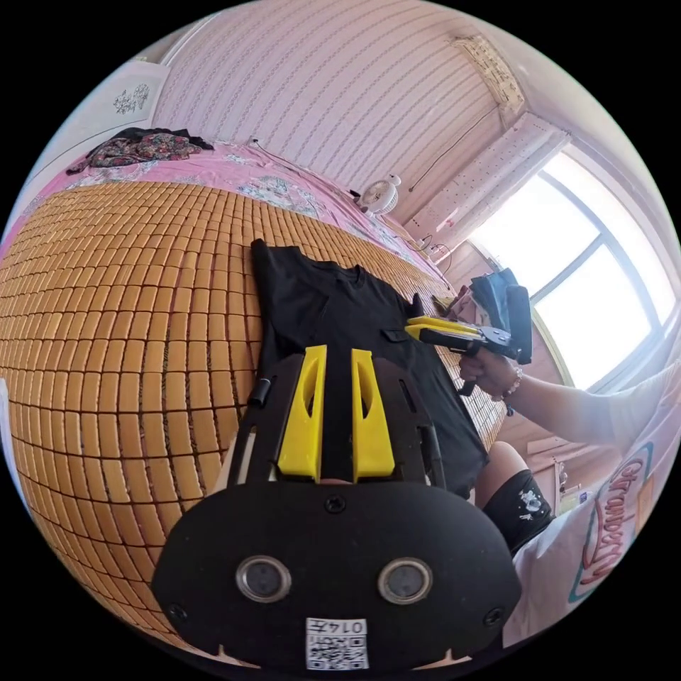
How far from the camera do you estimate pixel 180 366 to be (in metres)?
0.16

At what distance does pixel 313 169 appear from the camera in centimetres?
116.5

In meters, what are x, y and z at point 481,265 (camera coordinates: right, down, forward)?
(1.261, -0.746, 1.498)

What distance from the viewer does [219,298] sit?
0.734ft

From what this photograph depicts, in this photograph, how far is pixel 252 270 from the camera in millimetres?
284

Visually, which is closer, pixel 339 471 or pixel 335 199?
pixel 339 471

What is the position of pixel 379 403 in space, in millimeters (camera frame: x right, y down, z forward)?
(16, 25, 84)

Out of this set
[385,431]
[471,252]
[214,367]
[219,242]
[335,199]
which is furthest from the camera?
[471,252]

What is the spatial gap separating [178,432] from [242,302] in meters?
0.18

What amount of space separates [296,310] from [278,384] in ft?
0.72

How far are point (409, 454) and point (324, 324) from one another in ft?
0.86

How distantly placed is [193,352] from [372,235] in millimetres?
841

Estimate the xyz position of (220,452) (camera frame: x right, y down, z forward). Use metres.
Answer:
(-0.108, 0.092, 0.142)

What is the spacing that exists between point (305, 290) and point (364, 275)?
0.23m

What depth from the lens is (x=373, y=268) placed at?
1.902ft

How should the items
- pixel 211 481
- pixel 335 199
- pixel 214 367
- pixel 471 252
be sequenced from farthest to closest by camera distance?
pixel 471 252 > pixel 335 199 > pixel 214 367 > pixel 211 481

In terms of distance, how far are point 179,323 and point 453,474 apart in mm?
478

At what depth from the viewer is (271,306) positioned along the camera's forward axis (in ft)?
0.86

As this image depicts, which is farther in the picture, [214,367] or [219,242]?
[219,242]

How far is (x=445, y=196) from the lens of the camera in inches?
60.31

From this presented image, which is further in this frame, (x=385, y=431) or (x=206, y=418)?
(x=206, y=418)

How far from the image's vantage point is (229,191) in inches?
15.11

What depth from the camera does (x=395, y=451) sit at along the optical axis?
65mm
